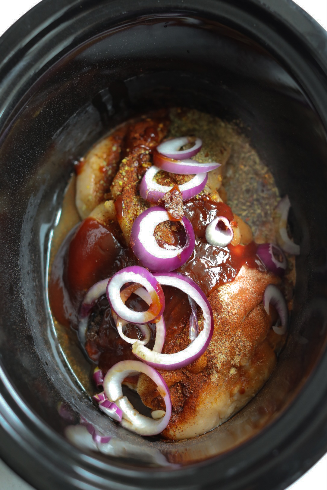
Next, the distance between pixel x=157, y=324 and the sliced red onion ring at pixel x=196, y=343. In cm, please. Leave out the unit.
3.1
Estimate how far from the lens the sliced red onion ring at pixel x=196, y=343 is. In cm, please. Leave out the unit.
35.6
Pixel x=286, y=222 to pixel x=234, y=323, how far (cm)? Leave out the unit.
10.1
distance from camera to pixel x=234, y=323 (cm)? Leave out the unit.
36.5
Does the gap between the lens and pixel x=265, y=129 exceed 80 centimetres?
Nope
